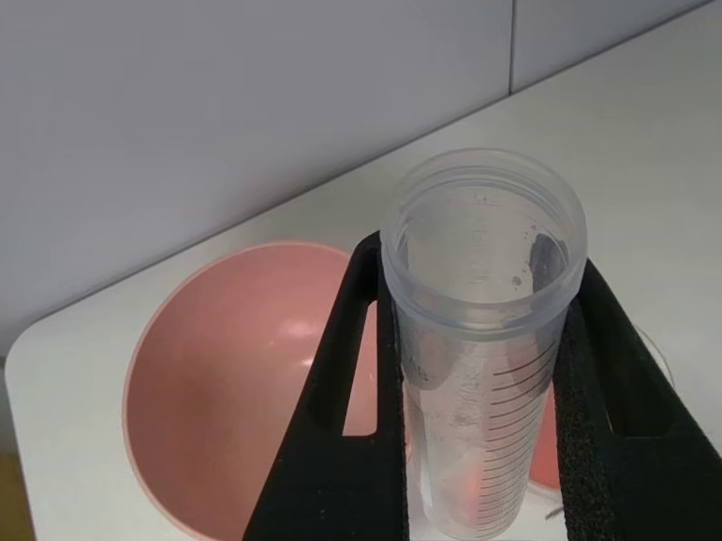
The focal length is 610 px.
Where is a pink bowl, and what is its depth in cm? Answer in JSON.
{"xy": [229, 341], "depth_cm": 34.2}
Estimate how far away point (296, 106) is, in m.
0.341
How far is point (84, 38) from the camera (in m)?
0.250
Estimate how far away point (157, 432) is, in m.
0.302
